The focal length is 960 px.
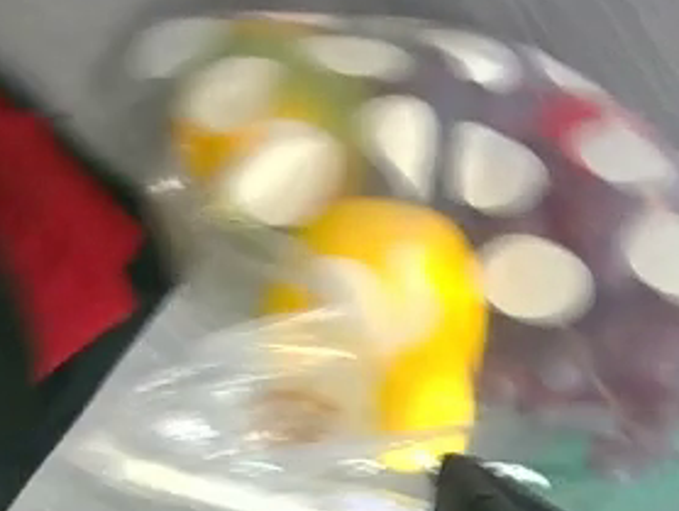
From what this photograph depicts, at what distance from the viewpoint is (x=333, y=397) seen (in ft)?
0.900

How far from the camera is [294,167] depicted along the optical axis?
0.931 feet

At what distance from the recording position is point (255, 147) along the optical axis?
0.286 meters

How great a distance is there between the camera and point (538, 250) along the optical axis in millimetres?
282

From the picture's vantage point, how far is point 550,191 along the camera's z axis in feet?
0.945

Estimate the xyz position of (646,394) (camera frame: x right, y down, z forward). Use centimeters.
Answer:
(8.4, 3.9, 27.3)

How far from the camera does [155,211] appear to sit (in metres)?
0.347

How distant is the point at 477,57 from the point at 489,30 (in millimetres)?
101

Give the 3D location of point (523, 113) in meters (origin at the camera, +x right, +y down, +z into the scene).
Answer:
(0.054, -0.041, 0.299)

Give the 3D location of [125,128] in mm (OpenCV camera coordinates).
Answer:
(-76, -45, 339)

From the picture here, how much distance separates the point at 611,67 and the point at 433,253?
0.663 ft

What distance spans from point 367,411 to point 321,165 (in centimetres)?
7.3

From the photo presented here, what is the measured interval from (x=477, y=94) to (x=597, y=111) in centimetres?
3.9

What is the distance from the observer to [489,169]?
0.946ft

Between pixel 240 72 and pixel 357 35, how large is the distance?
40mm

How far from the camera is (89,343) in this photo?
13.11 inches

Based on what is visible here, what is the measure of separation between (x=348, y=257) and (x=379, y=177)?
26mm

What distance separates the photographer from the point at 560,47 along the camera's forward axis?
1.386ft
